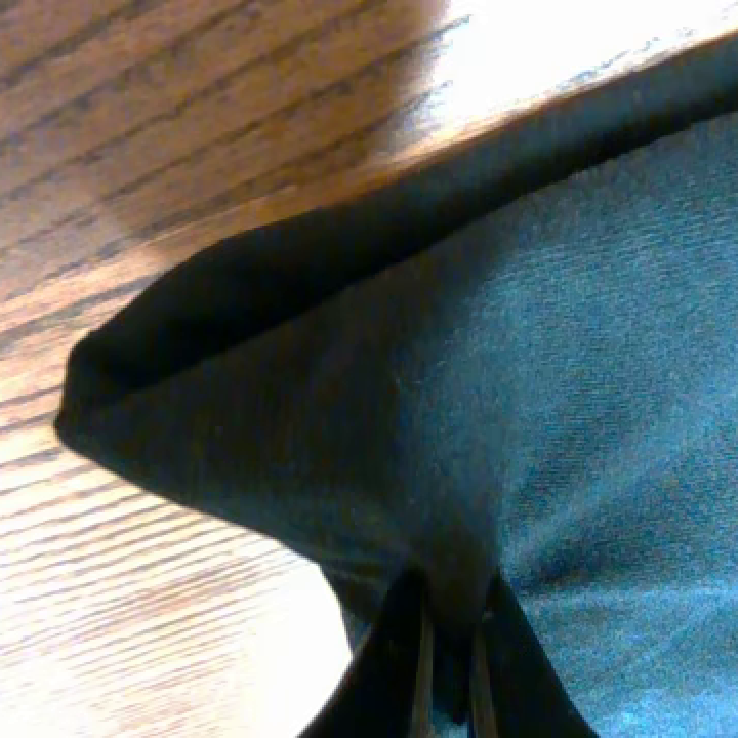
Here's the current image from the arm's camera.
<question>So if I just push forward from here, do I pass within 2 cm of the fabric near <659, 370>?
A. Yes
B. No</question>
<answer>B</answer>
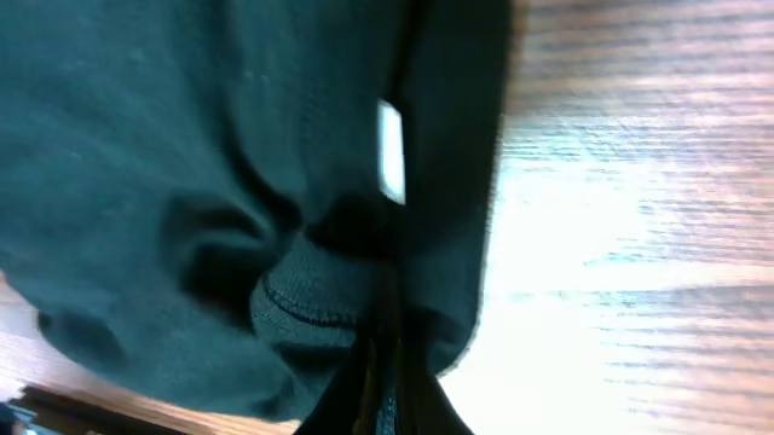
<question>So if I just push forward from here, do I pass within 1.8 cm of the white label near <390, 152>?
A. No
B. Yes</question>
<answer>A</answer>
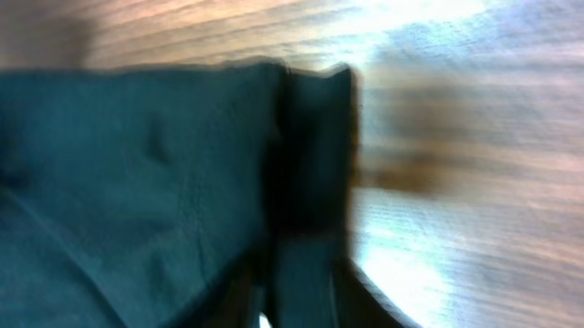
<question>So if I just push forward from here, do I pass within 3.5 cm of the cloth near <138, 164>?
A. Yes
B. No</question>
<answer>B</answer>
